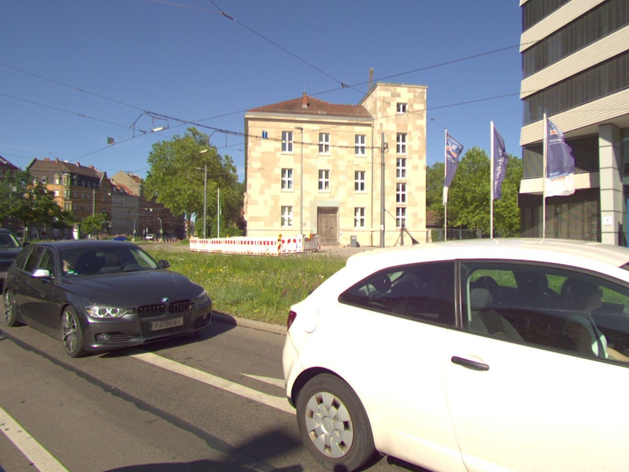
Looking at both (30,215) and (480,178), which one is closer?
(480,178)

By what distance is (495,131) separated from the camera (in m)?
22.8

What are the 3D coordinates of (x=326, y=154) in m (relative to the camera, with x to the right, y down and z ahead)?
(1.12, -7.69, 42.93)

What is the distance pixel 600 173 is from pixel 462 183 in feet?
119

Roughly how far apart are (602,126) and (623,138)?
8.53 ft

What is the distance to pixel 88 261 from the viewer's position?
8.13m

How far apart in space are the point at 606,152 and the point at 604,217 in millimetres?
4026

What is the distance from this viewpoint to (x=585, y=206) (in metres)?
32.2

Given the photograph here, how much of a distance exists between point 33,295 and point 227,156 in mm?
65416

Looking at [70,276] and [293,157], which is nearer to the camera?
[70,276]

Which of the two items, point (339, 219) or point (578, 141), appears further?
point (339, 219)

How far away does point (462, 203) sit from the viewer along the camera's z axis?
213 ft

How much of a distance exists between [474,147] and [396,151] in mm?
31649

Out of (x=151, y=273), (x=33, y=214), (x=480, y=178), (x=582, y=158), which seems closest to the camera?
(x=151, y=273)

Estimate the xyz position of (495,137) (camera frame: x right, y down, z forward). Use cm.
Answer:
(945, -502, 2281)

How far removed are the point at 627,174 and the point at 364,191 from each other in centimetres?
2160

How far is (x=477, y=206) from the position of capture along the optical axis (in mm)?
65872

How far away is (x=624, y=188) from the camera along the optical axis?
29145 millimetres

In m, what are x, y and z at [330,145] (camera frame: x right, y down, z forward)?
(1.58, -8.61, 42.86)

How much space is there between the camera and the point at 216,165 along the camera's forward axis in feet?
217

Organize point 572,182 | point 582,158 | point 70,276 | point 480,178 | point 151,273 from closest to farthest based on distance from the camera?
point 151,273
point 70,276
point 572,182
point 582,158
point 480,178

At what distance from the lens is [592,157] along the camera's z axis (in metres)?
30.5

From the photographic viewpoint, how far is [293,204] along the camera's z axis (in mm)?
42183
